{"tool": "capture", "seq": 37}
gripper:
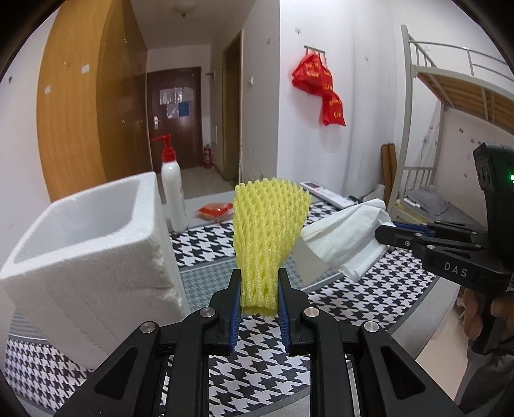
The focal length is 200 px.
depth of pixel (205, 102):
3.125 meters
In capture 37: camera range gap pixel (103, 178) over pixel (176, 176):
0.693 meters
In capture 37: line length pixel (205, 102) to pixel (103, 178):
2.867 meters
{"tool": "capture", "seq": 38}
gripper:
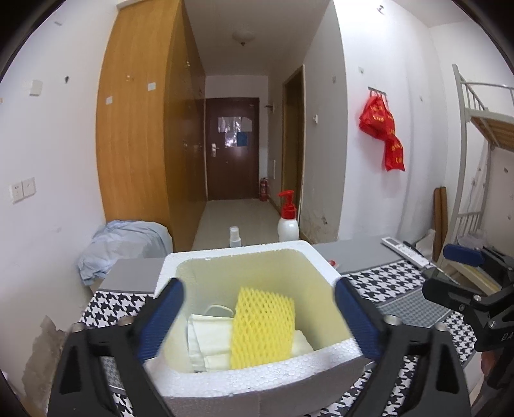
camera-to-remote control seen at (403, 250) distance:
0.484 meters
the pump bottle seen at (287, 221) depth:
0.368 meters
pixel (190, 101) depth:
1.884 meters
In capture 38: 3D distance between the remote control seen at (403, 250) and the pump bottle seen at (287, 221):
0.415 meters
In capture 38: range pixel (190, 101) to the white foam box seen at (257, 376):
2.468 meters
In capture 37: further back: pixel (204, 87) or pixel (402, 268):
Pixel (204, 87)
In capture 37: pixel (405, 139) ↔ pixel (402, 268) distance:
1.179 meters
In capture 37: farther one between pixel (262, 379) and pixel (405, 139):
Pixel (405, 139)
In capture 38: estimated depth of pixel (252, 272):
0.236 meters
